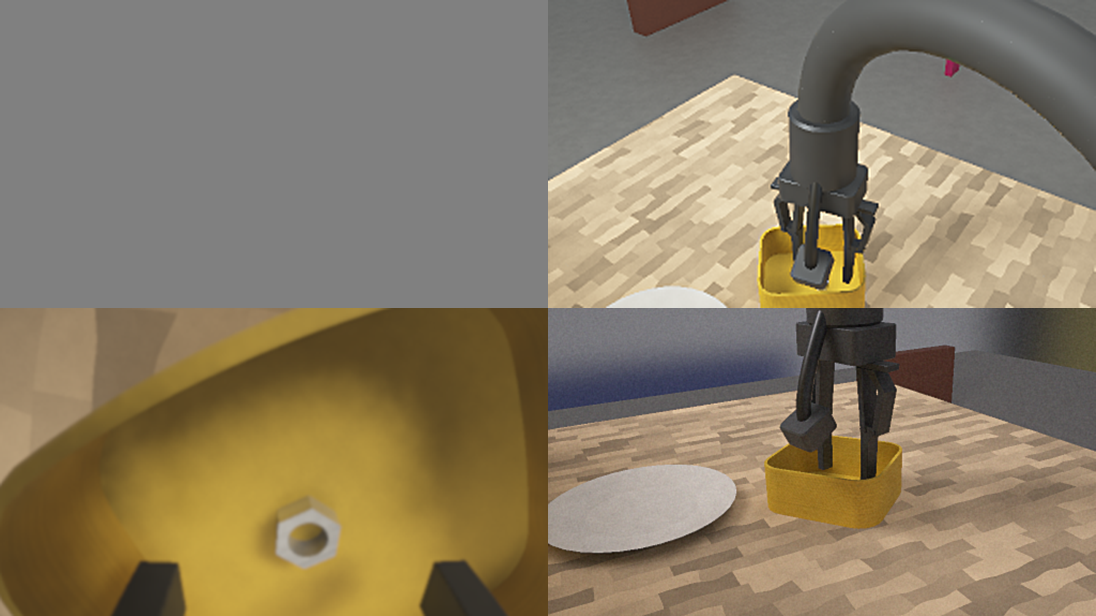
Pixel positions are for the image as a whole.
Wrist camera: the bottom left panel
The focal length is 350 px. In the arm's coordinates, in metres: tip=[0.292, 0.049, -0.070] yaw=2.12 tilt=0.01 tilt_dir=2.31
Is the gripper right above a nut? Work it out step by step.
Nut: pixel (306, 546)
Going straight down, the gripper lands at: (298, 527)
Offset right in the image: about 0.002 m
Offset up in the image: about -0.004 m
Image right, in the arm's axes = (cos(yaw), sin(yaw)) = (cos(2.12), sin(2.12)) = (-0.522, 0.853)
Image up, in the arm's axes = (-sin(yaw), cos(yaw)) = (-0.853, -0.522)
Move = offset right * image right + offset up * image up = 0.002 * (-0.522, 0.853) + (-0.004) * (-0.853, -0.522) = (0.002, 0.004) m
New position = tip + move = (0.292, 0.049) + (0.002, 0.004) = (0.294, 0.053) m
Distance to move = sqrt(0.002^2 + 0.004^2) = 0.004 m
Lined up (within 0.02 m)? 0.004 < 0.02, so yes
